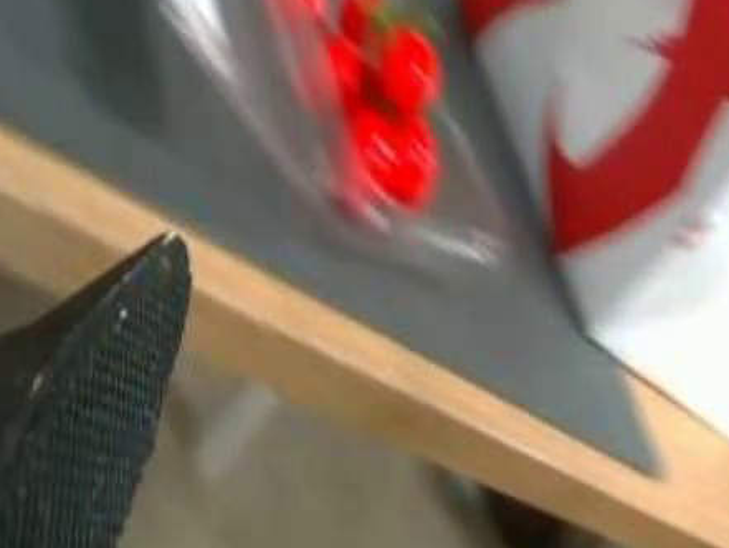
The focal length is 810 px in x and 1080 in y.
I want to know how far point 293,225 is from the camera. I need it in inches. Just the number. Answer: 11
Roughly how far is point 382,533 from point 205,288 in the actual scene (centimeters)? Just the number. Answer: 135
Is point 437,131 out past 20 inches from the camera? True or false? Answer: false
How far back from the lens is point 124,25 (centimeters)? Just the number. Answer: 27
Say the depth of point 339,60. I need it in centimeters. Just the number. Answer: 36
